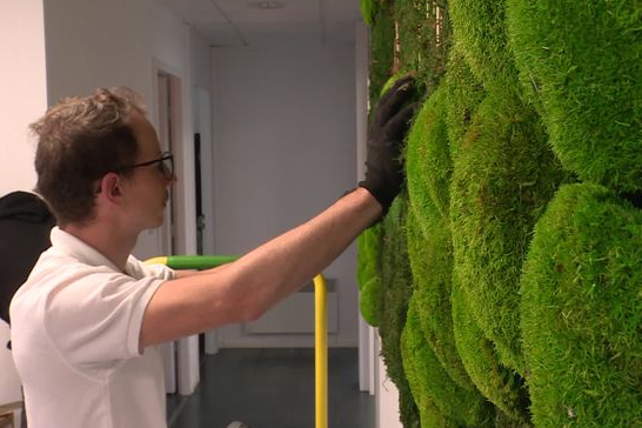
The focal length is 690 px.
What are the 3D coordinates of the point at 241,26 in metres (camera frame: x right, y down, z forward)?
(-0.65, -1.53, 5.62)

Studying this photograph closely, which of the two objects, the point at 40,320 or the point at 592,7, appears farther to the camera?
the point at 40,320

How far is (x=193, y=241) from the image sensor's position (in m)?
5.48

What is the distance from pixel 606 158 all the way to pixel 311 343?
6.64m

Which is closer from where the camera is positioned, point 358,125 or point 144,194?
point 144,194

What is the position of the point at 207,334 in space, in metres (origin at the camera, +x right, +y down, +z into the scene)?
(-1.08, 1.15, 6.60)

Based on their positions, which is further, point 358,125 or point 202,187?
point 202,187

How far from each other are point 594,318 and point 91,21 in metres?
3.42

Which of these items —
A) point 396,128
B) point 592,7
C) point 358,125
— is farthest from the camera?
point 358,125

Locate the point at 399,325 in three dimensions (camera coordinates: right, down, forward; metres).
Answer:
(0.12, 0.17, 1.07)

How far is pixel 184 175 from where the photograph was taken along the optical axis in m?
5.16

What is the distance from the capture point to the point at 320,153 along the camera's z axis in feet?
21.6

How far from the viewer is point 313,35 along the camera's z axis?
6202 millimetres

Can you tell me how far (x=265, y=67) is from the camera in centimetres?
654

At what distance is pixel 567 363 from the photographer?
0.33m

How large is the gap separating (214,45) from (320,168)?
1526mm

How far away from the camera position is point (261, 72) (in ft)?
21.5

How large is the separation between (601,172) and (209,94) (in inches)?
250

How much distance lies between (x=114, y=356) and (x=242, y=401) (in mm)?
4234

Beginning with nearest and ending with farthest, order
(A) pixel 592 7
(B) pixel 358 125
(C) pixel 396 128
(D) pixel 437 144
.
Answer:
(A) pixel 592 7
(D) pixel 437 144
(C) pixel 396 128
(B) pixel 358 125

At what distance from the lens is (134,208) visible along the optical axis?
1256 millimetres

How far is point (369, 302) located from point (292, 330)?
5260 millimetres

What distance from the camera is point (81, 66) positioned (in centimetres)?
324
